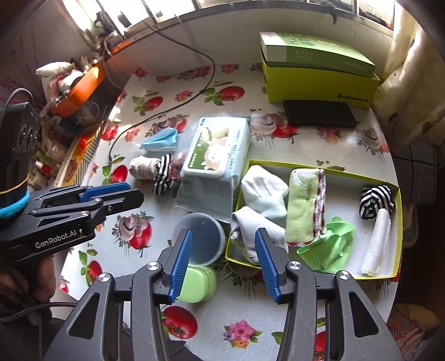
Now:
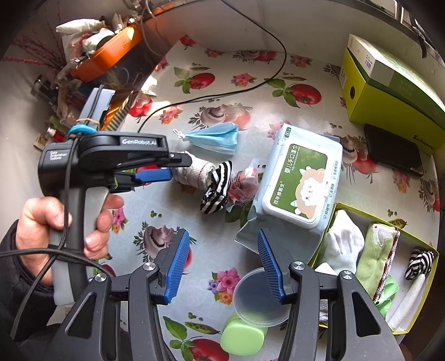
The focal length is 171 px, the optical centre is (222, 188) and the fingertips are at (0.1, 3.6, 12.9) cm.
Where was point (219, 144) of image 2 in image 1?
[163, 145]
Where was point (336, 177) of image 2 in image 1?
[240, 140]
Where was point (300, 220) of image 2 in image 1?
[209, 172]
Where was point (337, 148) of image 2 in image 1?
[241, 121]
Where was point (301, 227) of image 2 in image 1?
[212, 178]
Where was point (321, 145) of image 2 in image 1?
[226, 122]
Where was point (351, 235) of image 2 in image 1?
[266, 181]
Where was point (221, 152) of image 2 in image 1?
[166, 151]
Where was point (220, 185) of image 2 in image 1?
[161, 169]
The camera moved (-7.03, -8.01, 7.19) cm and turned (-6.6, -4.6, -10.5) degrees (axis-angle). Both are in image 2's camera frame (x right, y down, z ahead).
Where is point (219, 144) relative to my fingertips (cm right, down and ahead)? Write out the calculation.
In image 1: (163, 145)
Lens distortion: too large to triangulate
Depth by eye ≈ 26.2 cm
Right of the camera ≈ -0.5 cm
Down from the camera ≈ -6.9 cm
Offset = (right, down, depth) - fingertips = (-0.5, -6.9, 26.2) - (0.1, 3.6, 12.9) = (-0.6, -10.5, 13.3) cm
Between the fingers? no
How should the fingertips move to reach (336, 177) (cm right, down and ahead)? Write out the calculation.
In image 1: (240, 140)
Lens distortion: too large to triangulate
Depth by eye ≈ 16.5 cm
Right of the camera ≈ 13.2 cm
Down from the camera ≈ -1.4 cm
Offset = (right, down, depth) - fingertips = (13.2, -1.4, 16.5) - (0.1, 3.6, 12.9) = (13.1, -5.0, 3.6) cm
Between the fingers? no
